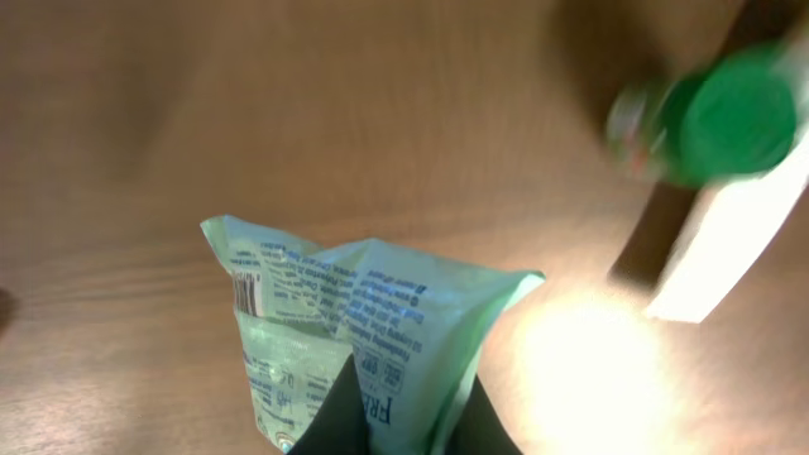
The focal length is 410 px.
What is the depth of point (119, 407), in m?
0.32
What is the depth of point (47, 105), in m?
0.27
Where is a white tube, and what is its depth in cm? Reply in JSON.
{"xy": [732, 247], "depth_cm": 28.3}
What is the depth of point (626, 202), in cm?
30.4
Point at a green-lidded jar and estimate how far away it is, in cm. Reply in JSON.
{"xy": [727, 111], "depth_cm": 20.8}
